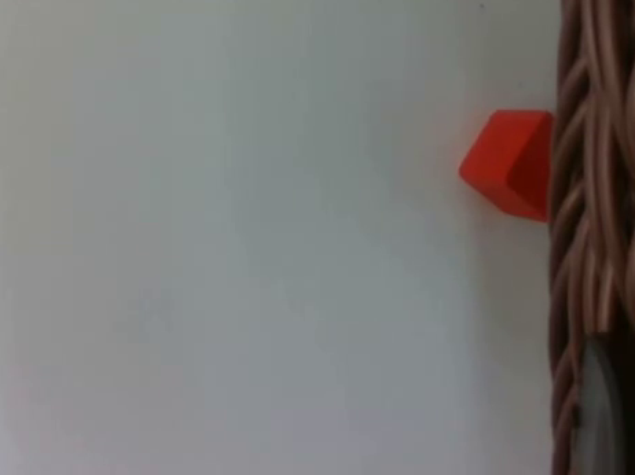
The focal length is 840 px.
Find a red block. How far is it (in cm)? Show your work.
Position in the image: (510, 162)
Edges: (502, 211), (507, 110)
Size in pixels = sqrt((507 - 502)^2 + (211 - 110)^2) = 101 px
Real size ≈ 3.8 cm
Depth = focal length * real size / size in pixels = 840 * 3.8 / 101 = 31.6 cm
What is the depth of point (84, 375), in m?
0.27
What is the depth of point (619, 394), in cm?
12.1
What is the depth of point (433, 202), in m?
0.31
